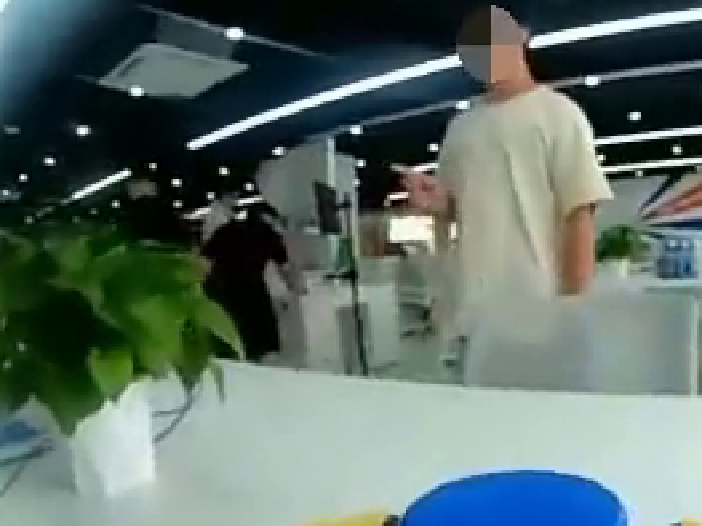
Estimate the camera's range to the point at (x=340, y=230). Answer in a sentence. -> Judging by eye, the point at (x=340, y=230) is 13 feet from the camera.
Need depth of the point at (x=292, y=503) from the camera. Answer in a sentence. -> The range from the camera to the point at (x=292, y=503) is 2 feet.
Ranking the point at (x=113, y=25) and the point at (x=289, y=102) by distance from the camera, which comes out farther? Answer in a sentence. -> Of the point at (x=113, y=25) and the point at (x=289, y=102), the one farther from the camera is the point at (x=289, y=102).
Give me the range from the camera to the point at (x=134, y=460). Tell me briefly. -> The depth of the point at (x=134, y=460) is 2 feet.
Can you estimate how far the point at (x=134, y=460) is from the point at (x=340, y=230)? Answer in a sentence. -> The distance of the point at (x=340, y=230) from the point at (x=134, y=460) is about 11 feet.
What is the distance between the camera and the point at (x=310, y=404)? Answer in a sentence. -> The distance from the camera to the point at (x=310, y=404) is 3 feet.
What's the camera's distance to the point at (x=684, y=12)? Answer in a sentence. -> The distance from the camera to the point at (x=684, y=12) is 11 feet.
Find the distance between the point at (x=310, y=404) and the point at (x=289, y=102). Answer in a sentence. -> Between the point at (x=310, y=404) and the point at (x=289, y=102), the distance is 14 feet.
